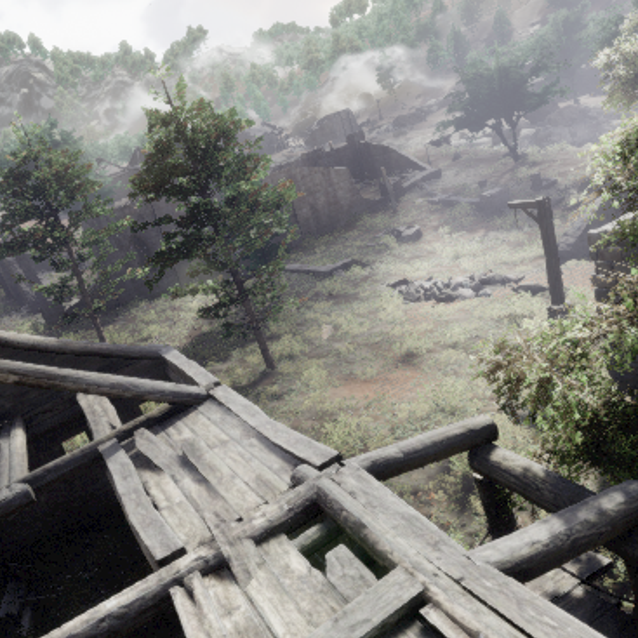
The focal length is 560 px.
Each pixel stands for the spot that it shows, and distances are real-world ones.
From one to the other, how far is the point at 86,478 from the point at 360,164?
49.1m

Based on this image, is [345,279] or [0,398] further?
[345,279]

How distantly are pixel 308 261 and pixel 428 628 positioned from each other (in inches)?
1399

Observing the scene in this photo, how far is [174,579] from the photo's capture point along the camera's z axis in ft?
20.5

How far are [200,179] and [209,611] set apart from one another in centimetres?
1611

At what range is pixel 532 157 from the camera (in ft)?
164

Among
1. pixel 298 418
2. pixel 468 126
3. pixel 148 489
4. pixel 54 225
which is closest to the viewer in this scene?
pixel 148 489

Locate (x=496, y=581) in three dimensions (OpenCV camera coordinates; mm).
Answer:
(1589, 2426, 5323)

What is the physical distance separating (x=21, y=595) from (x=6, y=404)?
4897 mm

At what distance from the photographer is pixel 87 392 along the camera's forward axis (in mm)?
9898

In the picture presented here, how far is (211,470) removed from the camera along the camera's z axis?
27.5 feet

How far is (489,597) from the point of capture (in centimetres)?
516

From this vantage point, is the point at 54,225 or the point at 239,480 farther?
the point at 54,225

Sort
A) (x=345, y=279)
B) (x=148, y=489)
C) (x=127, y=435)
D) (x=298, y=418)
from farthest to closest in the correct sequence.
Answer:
1. (x=345, y=279)
2. (x=298, y=418)
3. (x=127, y=435)
4. (x=148, y=489)

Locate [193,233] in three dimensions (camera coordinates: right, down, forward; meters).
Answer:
(-4.97, -3.31, 21.50)

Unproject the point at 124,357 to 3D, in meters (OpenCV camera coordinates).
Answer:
(-5.37, 1.06, 14.61)

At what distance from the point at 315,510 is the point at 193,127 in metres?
15.0

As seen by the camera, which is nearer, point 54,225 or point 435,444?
point 435,444

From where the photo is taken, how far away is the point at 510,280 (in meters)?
27.3

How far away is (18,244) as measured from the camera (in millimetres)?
25195

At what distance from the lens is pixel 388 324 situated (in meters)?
24.4

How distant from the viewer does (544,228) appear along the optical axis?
18994 mm

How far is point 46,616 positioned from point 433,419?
11393 mm
